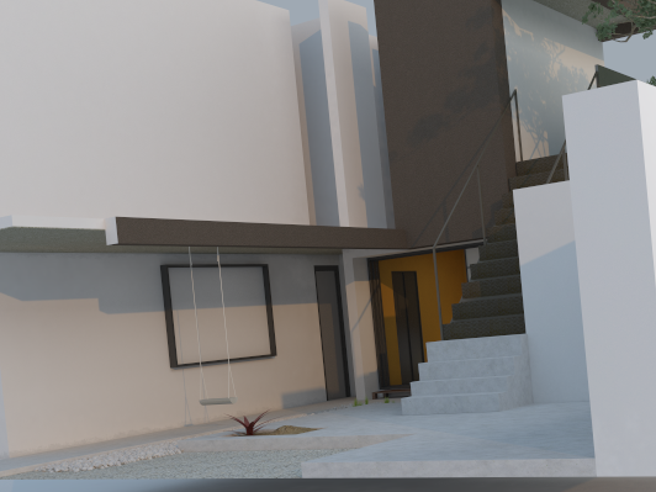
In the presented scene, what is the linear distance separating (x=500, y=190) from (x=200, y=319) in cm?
419

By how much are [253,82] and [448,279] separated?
459 cm

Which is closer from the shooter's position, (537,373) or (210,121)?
(537,373)

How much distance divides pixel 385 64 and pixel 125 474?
7516 millimetres

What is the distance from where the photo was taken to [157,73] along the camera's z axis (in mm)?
14171

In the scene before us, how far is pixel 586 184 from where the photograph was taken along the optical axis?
6.62 metres

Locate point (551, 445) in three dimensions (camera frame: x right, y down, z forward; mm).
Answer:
(1556, 1384, 7404)

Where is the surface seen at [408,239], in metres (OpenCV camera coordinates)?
(1.09, -0.08, 14.69)

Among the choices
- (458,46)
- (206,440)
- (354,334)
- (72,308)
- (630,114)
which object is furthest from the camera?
(354,334)

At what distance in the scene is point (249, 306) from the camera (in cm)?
1496

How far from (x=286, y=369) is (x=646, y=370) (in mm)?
9458

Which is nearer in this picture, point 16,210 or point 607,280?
point 607,280

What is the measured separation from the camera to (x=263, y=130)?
15.7m

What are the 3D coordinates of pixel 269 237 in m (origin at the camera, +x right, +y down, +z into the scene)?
(-0.65, -0.09, 12.43)

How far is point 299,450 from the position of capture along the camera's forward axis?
9.88 metres

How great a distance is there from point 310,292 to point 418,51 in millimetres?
3856

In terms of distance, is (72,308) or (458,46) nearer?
(72,308)

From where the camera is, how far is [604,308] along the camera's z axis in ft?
21.4

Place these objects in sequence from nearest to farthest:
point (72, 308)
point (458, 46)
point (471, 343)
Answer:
point (471, 343), point (72, 308), point (458, 46)

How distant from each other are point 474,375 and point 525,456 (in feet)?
14.0

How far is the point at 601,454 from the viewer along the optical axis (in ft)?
21.4

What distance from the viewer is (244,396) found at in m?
14.7

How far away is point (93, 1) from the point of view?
13.5 metres
